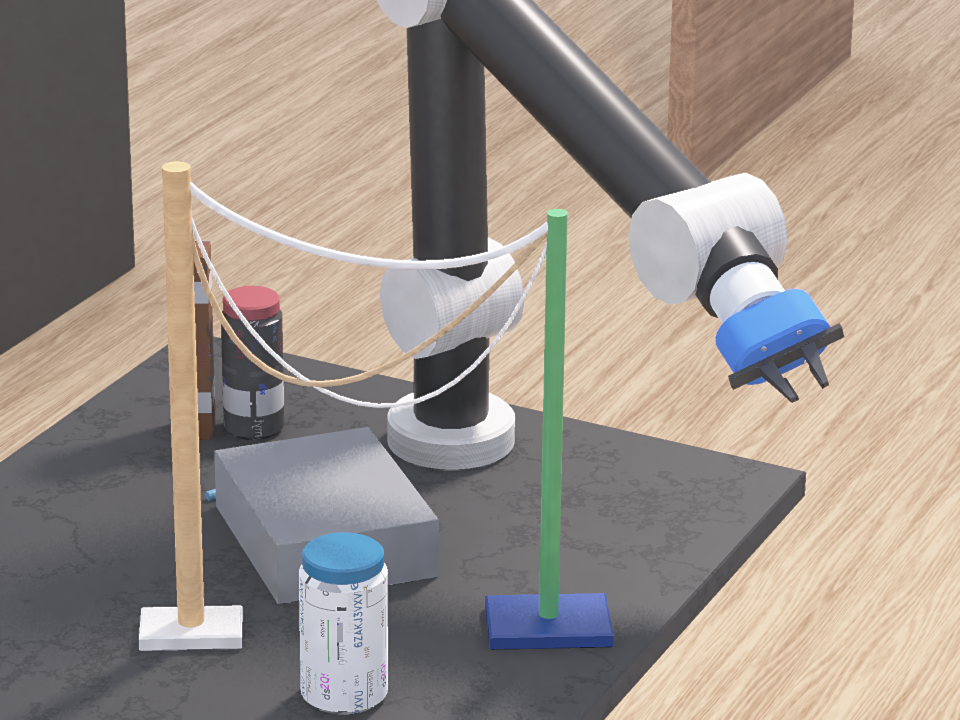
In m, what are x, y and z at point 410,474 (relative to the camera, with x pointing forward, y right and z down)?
(3.149, -0.069, 0.113)

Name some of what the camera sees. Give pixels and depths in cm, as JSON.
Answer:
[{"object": "box", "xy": [320, 500], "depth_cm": 296.6}]

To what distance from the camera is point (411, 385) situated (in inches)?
131.23

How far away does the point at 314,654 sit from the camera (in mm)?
2718

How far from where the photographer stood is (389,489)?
9.800 ft

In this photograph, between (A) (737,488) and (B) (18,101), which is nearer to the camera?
(A) (737,488)

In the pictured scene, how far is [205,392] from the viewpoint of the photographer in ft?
10.464

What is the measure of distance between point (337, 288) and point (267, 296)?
2558 mm

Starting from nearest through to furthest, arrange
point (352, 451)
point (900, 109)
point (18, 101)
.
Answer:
1. point (352, 451)
2. point (18, 101)
3. point (900, 109)

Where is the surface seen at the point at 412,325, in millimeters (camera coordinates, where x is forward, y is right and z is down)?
(3115, -66, -34)

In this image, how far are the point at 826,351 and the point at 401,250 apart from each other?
857 millimetres

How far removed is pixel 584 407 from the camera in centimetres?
529.9

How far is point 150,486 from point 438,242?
37.1cm

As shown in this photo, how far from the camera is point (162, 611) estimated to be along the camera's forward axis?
2.868m

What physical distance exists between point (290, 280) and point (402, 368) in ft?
1.390

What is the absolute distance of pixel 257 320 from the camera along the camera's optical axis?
10.357 ft

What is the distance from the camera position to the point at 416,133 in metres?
3.051
